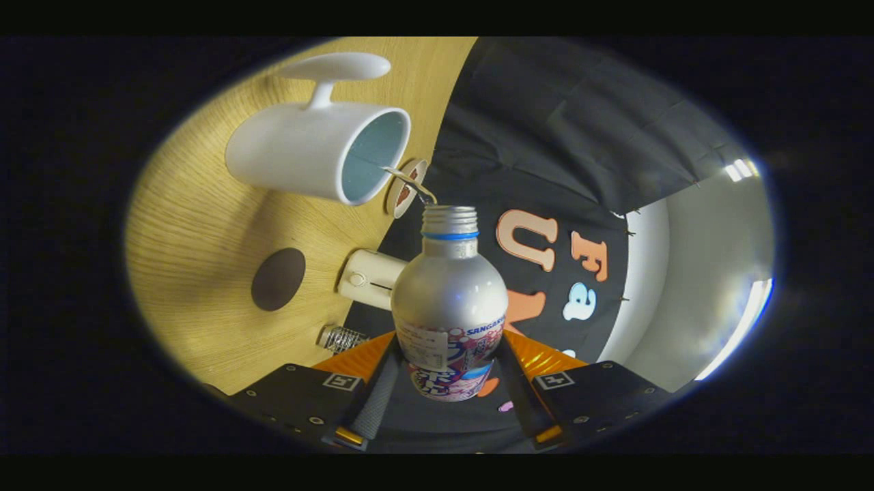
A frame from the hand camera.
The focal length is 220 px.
To bring the white cup at (311, 149) toward the bottle at (450, 301), should the gripper drag it rightward in the image? yes
Would the left-right distance between the white cup at (311, 149) and the bottle at (450, 301) start shrinking if the white cup at (311, 149) rolled toward the right of the picture? yes
